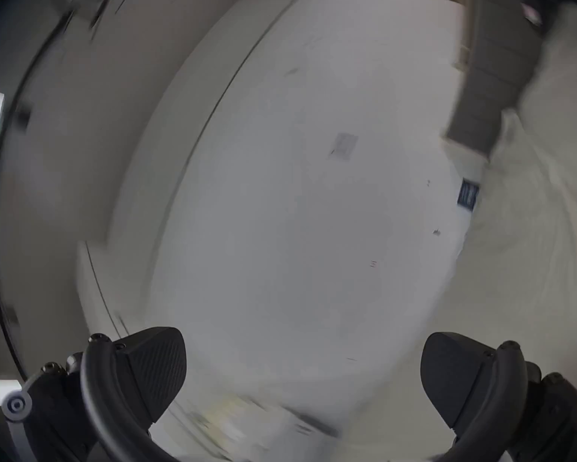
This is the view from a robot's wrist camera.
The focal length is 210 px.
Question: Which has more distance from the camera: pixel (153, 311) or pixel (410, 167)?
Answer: Pixel (153, 311) is the farther one.

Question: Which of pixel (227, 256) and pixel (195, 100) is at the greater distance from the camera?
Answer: The more distant is pixel (195, 100).

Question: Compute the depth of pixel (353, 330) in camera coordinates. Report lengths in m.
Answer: It's about 1.22 meters away.

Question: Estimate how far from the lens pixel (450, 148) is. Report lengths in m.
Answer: That's 1.05 meters.

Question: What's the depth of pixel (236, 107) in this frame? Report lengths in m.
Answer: I'd say 1.98 meters.

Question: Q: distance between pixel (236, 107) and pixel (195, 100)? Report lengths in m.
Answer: It comes to 0.83 meters.

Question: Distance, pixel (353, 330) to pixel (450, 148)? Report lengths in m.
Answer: Best guess: 1.37 meters.

